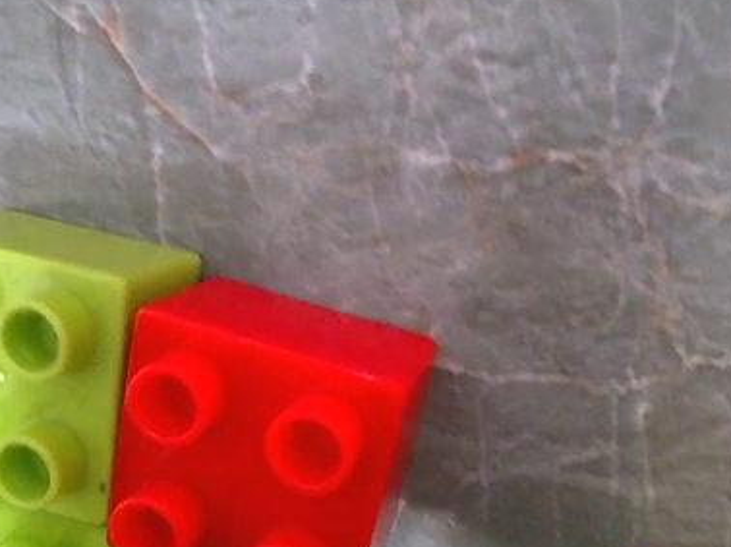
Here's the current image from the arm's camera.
Prompt: distance camera the point at (393, 194)
Tell me briefly.
Response: About 9.4 centimetres.

Prompt: What's the camera's distance to the point at (279, 116)? Answer in a sentence.
Response: I'd estimate 9.5 centimetres.

Prompt: I want to know how far the point at (457, 80) is from the camera. Tell me briefly.
Response: Close to 8.9 centimetres.

Prompt: the depth at the point at (316, 426)? Tell me briefly.
Response: Roughly 8.0 centimetres from the viewpoint.

